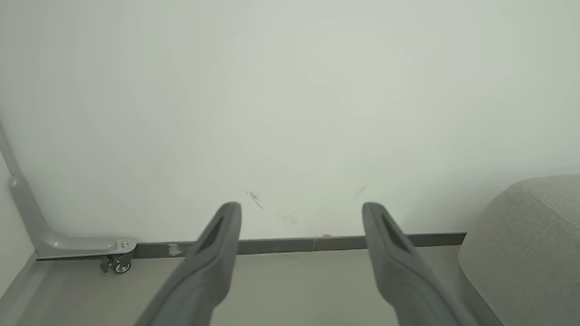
- pixel (44, 248) to pixel (418, 281) straight line (cm): 87.5
- pixel (217, 272)–pixel (100, 92) distance (cm): 67.9
- pixel (512, 101) behind pixel (217, 272) (depth) (cm): 62.3
